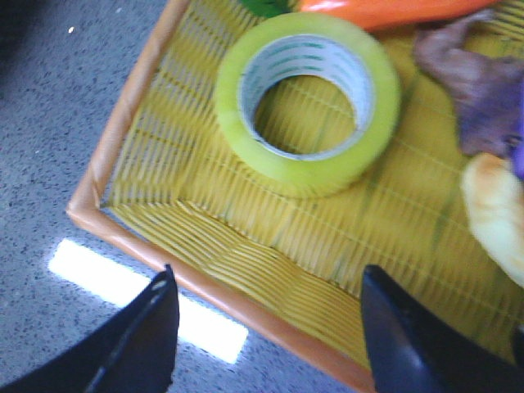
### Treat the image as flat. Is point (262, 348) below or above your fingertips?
In the image, point (262, 348) is below the fingertips.

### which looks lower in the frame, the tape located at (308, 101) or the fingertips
The fingertips are lower in the frame.

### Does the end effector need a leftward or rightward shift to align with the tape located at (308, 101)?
Right!

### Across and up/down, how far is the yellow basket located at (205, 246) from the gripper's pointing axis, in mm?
It's 36 mm left and 49 mm down.

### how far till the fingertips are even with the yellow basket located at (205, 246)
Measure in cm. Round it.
The yellow basket located at (205, 246): 12 cm.

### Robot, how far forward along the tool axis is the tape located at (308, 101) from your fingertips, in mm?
204 mm ahead.

